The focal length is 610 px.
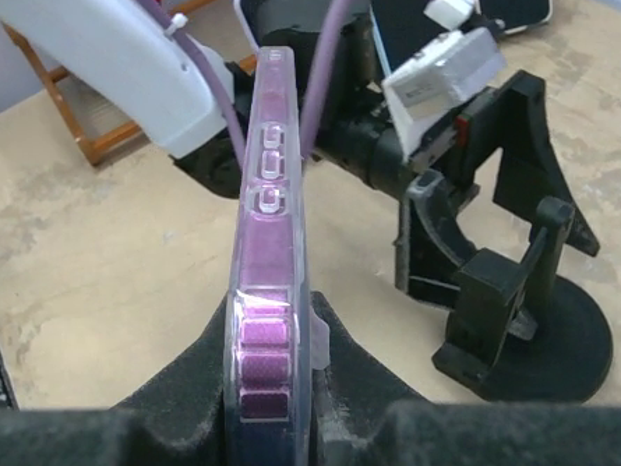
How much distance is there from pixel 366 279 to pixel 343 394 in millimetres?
422

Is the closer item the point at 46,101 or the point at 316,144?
the point at 316,144

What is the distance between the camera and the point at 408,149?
344 mm

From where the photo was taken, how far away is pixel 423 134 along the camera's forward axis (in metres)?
0.345

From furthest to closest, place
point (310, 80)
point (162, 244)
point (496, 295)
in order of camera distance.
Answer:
1. point (162, 244)
2. point (310, 80)
3. point (496, 295)

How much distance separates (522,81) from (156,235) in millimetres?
356

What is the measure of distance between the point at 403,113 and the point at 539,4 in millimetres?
387

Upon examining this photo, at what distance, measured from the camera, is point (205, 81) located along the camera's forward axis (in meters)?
0.370

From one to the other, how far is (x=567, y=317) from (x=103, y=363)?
36.3cm

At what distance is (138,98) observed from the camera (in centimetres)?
36.3

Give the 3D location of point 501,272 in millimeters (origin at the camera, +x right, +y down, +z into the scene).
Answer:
(88, 18, 285)

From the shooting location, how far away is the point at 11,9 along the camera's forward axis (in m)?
0.310

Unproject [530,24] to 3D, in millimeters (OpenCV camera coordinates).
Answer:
(228, -217, 638)

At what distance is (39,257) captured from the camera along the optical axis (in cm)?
58.3

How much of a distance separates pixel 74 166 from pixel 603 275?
1.735 feet

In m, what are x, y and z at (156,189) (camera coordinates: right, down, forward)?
(-0.157, -0.045, 0.613)

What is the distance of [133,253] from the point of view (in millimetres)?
565

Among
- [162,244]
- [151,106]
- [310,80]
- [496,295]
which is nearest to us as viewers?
[496,295]

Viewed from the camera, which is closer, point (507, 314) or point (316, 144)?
point (507, 314)

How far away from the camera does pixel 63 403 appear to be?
0.481m

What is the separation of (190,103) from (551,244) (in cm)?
22.6

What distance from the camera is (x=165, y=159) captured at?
637mm

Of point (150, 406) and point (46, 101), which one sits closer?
point (150, 406)
